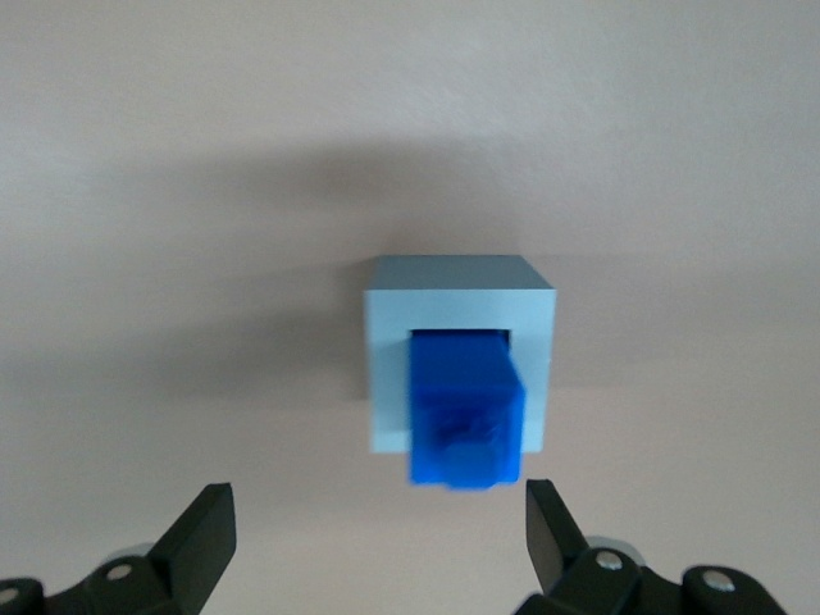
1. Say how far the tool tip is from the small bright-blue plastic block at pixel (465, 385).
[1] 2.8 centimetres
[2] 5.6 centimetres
2
